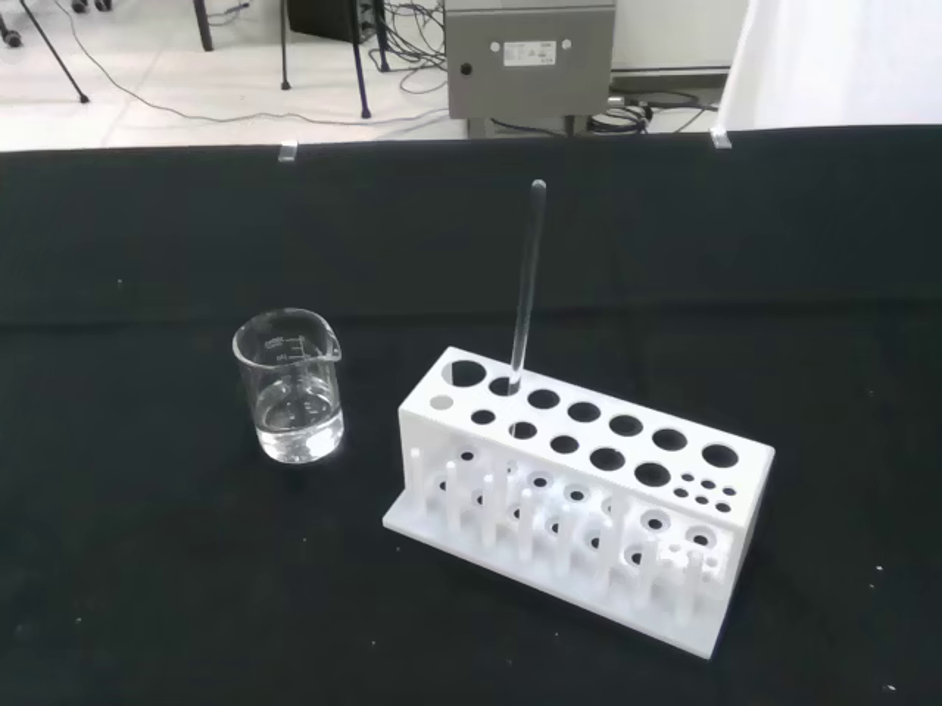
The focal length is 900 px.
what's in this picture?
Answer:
a glass beaker with some clear liquid and a white test tube rack holding a clear rod sit on a black cloth, with cables and a grey box on the floor behind.
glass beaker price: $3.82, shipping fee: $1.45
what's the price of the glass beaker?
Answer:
$3.82
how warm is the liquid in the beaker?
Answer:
can't tell from a photo
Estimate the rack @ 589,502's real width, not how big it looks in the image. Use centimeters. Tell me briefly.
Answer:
The real width of the rack @ 589,502 is roughly 13 cm.
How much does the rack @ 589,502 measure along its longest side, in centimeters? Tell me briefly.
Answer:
The physical length of the rack @ 589,502 comes to roughly 23 cm.
